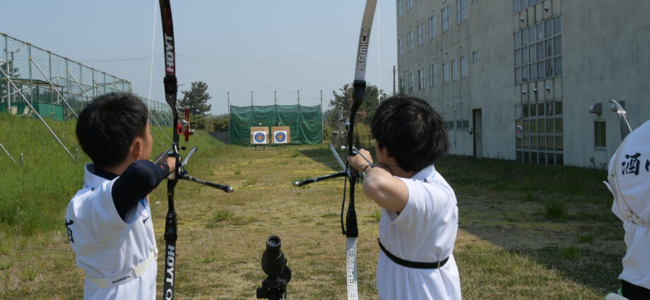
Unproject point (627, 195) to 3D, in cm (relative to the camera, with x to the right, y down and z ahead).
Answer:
(106, 16, 204)

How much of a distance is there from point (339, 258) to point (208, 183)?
4.18 meters

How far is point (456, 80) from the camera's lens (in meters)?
26.2

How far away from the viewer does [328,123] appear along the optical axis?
67.3 m

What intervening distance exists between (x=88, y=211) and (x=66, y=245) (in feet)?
17.4

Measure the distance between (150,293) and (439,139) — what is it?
1300 millimetres

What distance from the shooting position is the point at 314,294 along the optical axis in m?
5.10

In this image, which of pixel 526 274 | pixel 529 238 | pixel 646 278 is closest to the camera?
pixel 646 278

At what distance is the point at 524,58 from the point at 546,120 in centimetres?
242

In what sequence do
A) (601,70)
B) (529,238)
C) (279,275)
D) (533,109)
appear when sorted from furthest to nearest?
(533,109) → (601,70) → (529,238) → (279,275)

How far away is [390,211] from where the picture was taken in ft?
6.96

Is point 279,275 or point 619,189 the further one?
point 279,275

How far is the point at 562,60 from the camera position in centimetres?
1656

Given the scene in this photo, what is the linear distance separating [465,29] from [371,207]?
53.9 feet

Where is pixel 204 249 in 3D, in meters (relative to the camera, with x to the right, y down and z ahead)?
(-1.43, 1.19, 6.92)

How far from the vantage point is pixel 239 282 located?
5.56 meters

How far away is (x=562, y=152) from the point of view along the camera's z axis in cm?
1700

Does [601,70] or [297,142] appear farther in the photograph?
[297,142]

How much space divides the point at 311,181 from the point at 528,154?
1815 cm

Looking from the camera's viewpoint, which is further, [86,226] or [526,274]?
[526,274]

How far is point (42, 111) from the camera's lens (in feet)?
52.9

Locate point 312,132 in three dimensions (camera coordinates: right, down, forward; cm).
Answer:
(-97, -139, 4581)

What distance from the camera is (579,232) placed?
298 inches
